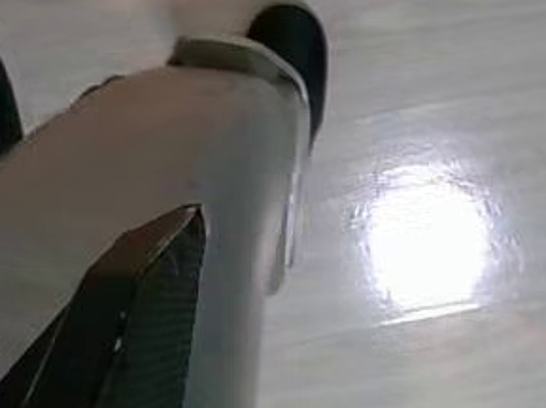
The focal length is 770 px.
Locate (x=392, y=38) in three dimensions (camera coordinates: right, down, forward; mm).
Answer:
(93, -129, 583)

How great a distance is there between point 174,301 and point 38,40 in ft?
1.787

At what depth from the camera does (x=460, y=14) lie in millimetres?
576

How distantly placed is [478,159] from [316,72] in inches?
5.93

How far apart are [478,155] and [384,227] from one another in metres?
0.097

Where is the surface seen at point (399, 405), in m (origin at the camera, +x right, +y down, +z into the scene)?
(0.110, 0.172, 0.668)

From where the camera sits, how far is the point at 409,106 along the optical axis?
0.597 m

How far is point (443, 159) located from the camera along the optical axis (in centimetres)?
60.8

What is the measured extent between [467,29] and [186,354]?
52.5 centimetres

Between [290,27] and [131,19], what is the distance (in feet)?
0.399

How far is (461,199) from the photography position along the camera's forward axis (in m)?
0.618

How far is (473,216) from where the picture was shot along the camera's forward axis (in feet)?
2.037

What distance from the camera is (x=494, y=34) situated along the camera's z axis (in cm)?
57.8

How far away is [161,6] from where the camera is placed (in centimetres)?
58.7

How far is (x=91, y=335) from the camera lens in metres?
0.083

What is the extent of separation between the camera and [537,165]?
1.984ft

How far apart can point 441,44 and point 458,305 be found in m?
0.219

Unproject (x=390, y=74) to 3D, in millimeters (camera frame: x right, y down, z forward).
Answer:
(92, -102, 591)
